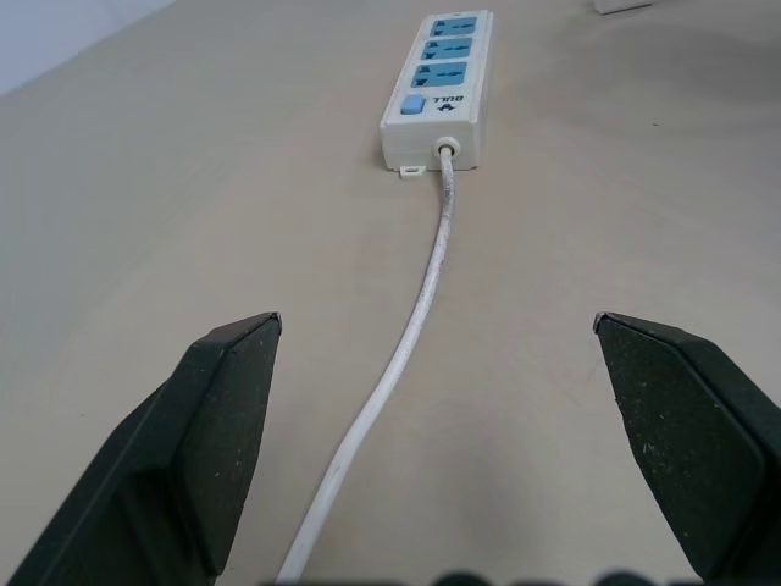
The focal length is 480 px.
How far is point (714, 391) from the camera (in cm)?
6.7
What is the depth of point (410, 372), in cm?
19.6
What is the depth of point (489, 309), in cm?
21.1
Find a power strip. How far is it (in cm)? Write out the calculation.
Location: (435, 110)
Edges: (394, 90), (486, 97)
Span in the image = √((486 − 394)² + (97 − 90)²) = 92 px
True span ≈ 5.5 cm
Depth = focal length × true span / span in the image = 480 × 5.5 / 92 = 28.7 cm
